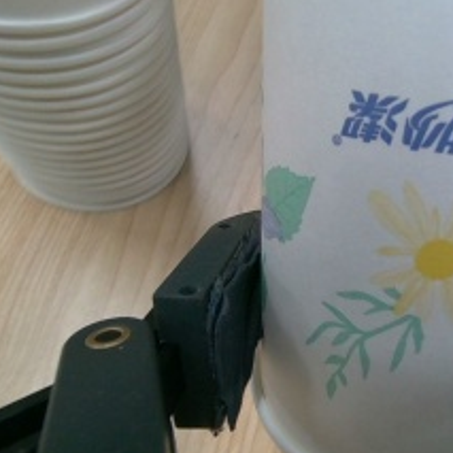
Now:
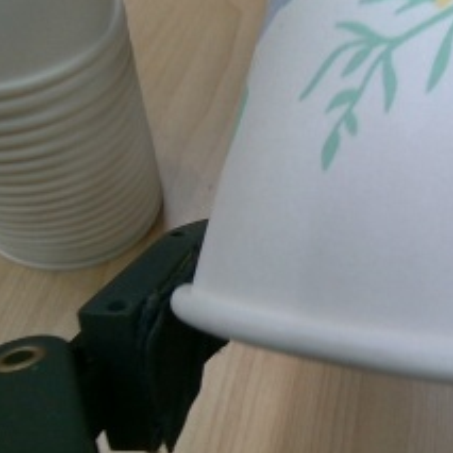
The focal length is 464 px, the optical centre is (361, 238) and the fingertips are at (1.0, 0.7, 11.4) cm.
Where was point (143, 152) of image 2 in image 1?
[176, 97]
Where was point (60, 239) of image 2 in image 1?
[93, 180]
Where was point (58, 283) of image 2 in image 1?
[89, 224]
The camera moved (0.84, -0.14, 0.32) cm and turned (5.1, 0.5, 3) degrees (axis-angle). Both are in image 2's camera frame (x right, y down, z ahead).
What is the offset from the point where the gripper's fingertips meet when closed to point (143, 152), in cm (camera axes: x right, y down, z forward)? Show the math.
In image 1: (176, 97)
Lens distortion: small
Corrected for the turn = (176, 97) rotated by (-5.1, -0.5, -3) degrees = (169, 150)
Shift in x = 169 − 143 = 26 px
Pixels from centre = 169 − 361 = -192 px
Depth = (focal length × move right − pixels from centre × move ahead) / shift = (464 × 0.84 − (-192) × 0.32) / 26 = (389.76 − (-61.44)) / 26 = 451.2 / 26 = 17.4 cm
Right of the camera = (x − centre x) × depth / focal length = (143 − 361) × 17.4 / 464 = -8.2 cm
Down from the camera = (y − centre y) × depth / focal length = (152 − 238) × 17.4 / 464 = -3.2 cm
Offset = (right, down, depth) − fingertips = (-8.2, -3.2, 17.4) − (1.0, 0.7, 11.4) = (-9.2, -3.9, 6.0) cm
Between the fingers? no
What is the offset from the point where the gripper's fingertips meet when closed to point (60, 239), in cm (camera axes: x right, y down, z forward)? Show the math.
In image 1: (93, 180)
Lens distortion: small
Corrected for the turn = (93, 180) rotated by (-5.1, -0.5, -3) degrees = (88, 236)
Shift in x = 88 − 60 = 28 px
Pixels from centre = 88 − 361 = -273 px
Depth = (focal length × move right − pixels from centre × move ahead) / shift = (464 × 0.84 − (-273) × 0.32) / 28 = (389.76 − (-87.36)) / 28 = 477.12 / 28 = 17.0 cm
Right of the camera ≈ -11.2 cm
Down from the camera ≈ 0.0 cm
Offset = (right, down, depth) − fingertips = (-11.2, 0.0, 17.0) − (1.0, 0.7, 11.4) = (-12.2, -0.7, 5.6) cm
Between the fingers? no
